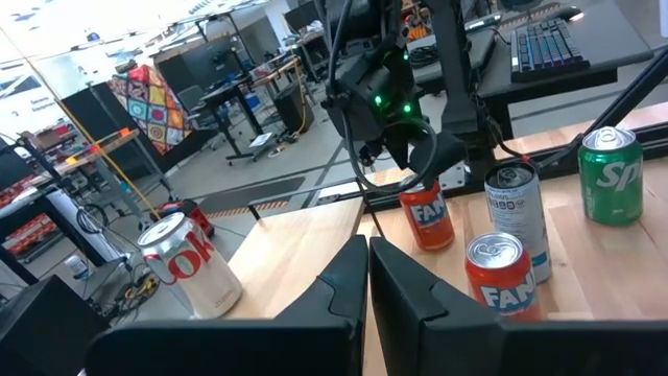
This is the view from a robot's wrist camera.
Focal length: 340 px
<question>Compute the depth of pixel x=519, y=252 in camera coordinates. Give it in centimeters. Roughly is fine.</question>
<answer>33 cm.</answer>
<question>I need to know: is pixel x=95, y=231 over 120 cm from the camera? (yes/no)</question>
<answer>Yes.</answer>
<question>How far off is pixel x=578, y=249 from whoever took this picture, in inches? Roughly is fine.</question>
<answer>18 in.</answer>
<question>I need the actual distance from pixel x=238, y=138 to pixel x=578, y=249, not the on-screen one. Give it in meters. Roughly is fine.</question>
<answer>5.13 m.</answer>
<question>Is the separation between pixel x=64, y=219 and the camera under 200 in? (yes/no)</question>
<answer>Yes.</answer>
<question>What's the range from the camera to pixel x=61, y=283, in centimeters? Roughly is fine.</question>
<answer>207 cm.</answer>
